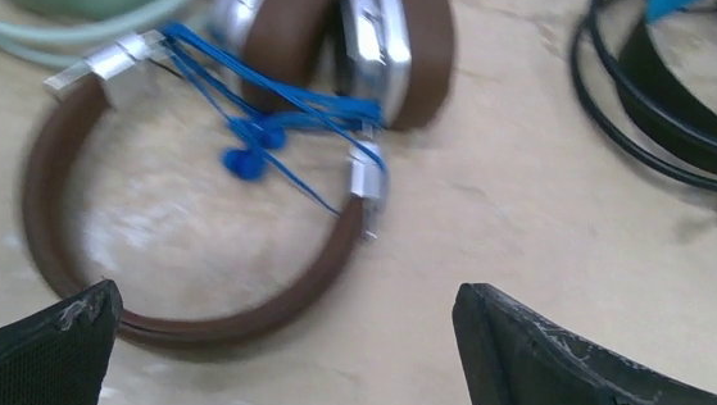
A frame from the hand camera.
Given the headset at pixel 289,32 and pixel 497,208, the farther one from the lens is pixel 497,208.
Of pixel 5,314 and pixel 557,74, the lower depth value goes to pixel 5,314.
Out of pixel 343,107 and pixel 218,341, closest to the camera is pixel 218,341.
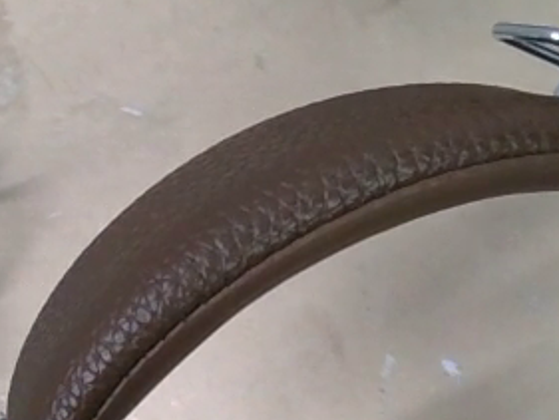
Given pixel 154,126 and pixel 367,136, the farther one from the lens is pixel 154,126.
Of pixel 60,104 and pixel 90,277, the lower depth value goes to pixel 90,277.
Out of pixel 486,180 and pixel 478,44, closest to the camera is pixel 486,180.
